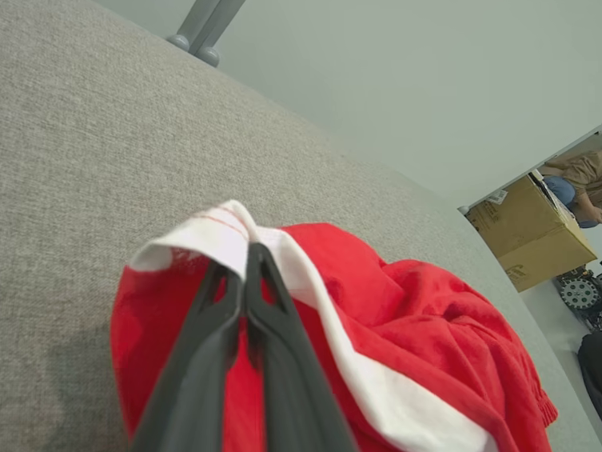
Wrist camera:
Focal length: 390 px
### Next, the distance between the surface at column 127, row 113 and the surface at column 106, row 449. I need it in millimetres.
151 mm

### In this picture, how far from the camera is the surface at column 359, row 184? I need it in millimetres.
363 mm

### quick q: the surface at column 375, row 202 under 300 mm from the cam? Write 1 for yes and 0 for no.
0

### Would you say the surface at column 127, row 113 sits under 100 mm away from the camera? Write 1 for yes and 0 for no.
0

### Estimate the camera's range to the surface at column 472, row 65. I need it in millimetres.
772 mm

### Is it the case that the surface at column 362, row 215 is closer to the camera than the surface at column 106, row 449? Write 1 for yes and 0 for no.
0

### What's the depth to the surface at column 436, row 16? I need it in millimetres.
673 mm

